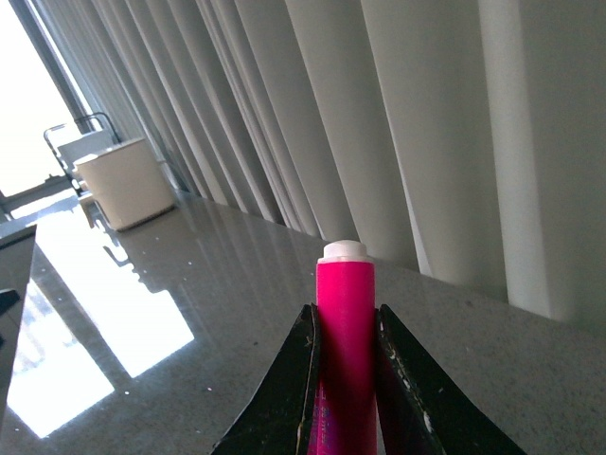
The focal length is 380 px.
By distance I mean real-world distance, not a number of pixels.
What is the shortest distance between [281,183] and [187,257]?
384mm

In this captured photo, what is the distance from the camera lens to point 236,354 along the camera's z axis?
0.617 metres

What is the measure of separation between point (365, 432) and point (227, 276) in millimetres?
820

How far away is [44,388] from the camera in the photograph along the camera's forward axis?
0.714 meters

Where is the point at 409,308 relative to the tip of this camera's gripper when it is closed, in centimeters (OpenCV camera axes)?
(15.6, 9.5, 48.1)

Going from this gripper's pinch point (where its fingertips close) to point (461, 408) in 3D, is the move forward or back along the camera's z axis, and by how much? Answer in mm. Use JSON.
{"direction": "back", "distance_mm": 38}

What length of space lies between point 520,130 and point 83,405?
749 millimetres

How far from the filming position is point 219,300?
0.795 m

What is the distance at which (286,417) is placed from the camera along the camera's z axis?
0.062 meters

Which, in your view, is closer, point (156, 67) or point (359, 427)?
point (359, 427)

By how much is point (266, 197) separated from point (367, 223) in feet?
1.461

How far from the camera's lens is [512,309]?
0.511m

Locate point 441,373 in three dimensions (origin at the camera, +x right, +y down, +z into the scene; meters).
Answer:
(0.026, 0.027, 0.071)

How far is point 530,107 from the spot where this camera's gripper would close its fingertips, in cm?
35.7

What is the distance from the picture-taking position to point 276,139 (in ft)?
2.612

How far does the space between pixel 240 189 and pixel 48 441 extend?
0.801 metres

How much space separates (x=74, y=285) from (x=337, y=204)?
3.024 ft

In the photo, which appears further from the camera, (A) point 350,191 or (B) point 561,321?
(A) point 350,191

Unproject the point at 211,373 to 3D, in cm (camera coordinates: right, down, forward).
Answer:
(-14.5, 22.3, 59.1)

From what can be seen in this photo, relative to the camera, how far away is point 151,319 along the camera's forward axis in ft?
2.684

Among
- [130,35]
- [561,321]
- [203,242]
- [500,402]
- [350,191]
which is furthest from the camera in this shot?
[130,35]

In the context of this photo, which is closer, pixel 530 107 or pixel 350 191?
pixel 530 107

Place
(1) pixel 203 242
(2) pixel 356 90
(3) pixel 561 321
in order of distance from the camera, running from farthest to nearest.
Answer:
(1) pixel 203 242 > (2) pixel 356 90 > (3) pixel 561 321

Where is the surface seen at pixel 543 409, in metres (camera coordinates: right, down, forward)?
(0.242, 0.180, 0.377)

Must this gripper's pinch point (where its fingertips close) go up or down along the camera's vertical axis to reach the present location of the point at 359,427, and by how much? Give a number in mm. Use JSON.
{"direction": "down", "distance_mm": 23}

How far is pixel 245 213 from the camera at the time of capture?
1.256 m

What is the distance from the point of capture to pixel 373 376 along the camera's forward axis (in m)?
0.078
